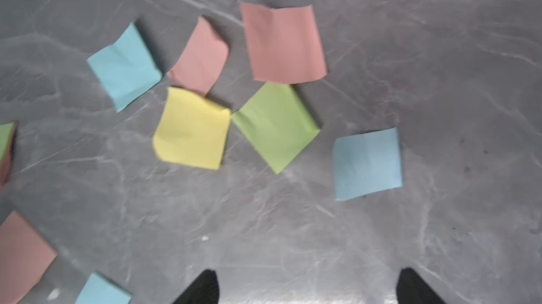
range to the green page at (274, 121) from gripper tips - 17 centimetres
the blue page at (366, 154) forward distance from tips along the gripper's axis - 14 centimetres
lateral gap from the fingertips to the blue page at (366, 154) - 6 centimetres to the right
